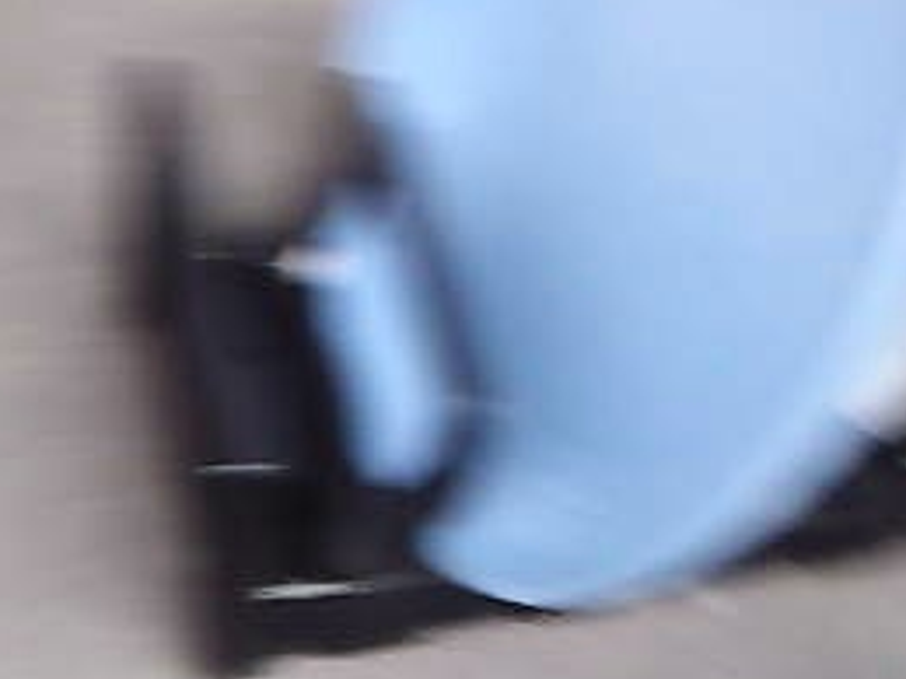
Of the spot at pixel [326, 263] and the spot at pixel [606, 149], the spot at pixel [606, 149] is higher.
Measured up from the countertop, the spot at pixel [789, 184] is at 12 cm.
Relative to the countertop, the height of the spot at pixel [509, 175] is 6 cm.
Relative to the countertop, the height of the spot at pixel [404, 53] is 7 cm.
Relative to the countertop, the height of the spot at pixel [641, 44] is 10 cm.
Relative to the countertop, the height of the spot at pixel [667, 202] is 9 cm.
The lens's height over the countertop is 32 cm.
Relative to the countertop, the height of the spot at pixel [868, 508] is 2 cm.
